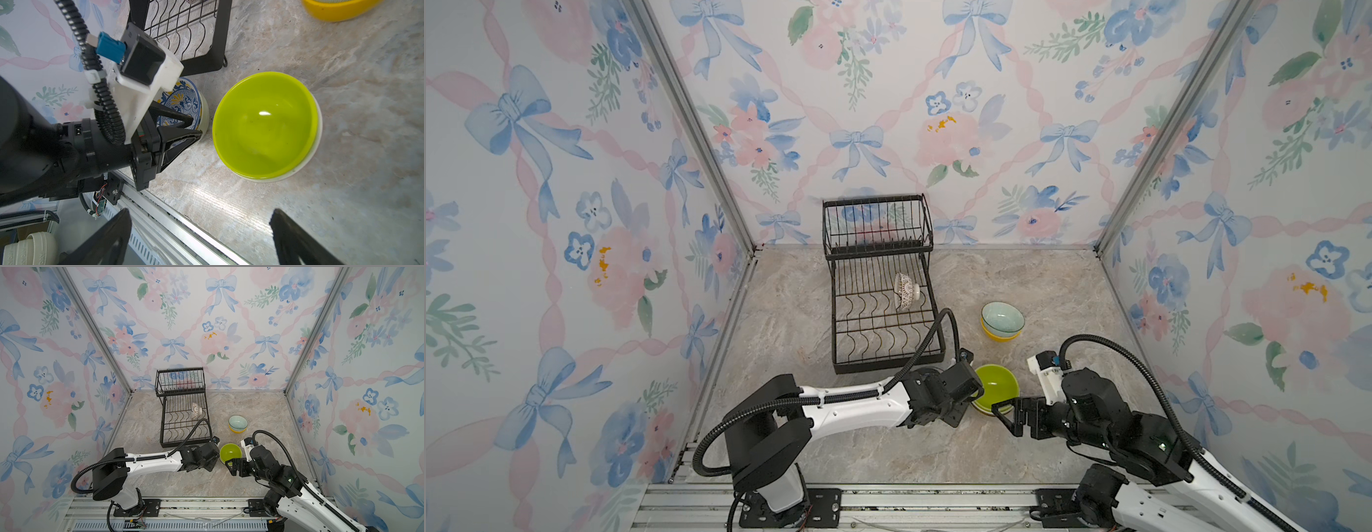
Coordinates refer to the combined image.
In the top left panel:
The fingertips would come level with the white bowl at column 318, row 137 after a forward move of 61 mm.
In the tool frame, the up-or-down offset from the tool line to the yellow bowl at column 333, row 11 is 129 mm up.
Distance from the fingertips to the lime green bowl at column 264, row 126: 152 mm.
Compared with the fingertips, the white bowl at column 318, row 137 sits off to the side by 108 mm right.
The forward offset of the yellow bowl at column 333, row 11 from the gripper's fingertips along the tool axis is 160 mm.
